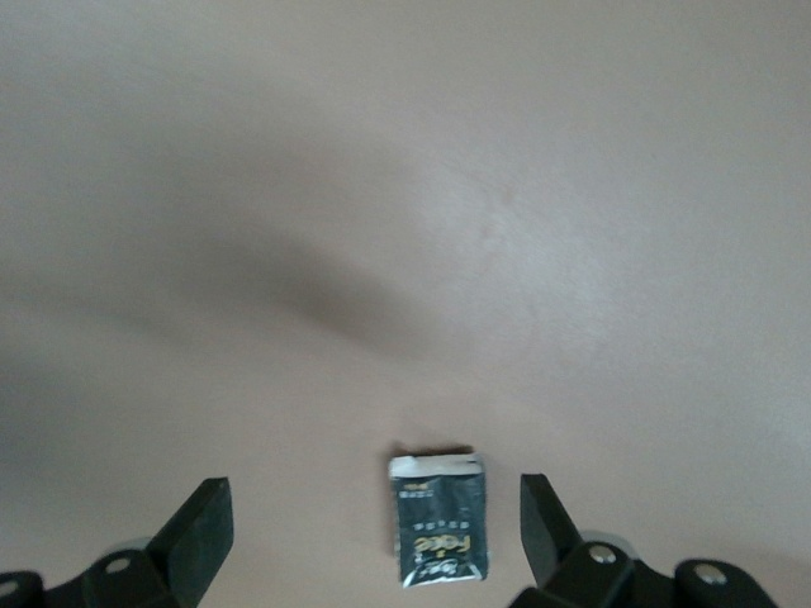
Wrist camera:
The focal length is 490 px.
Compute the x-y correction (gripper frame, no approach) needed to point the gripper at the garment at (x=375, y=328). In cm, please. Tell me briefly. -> I don't see the garment anywhere in the frame.
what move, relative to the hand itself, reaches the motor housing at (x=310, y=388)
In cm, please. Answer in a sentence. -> I can't tell, because I don't see any motor housing.
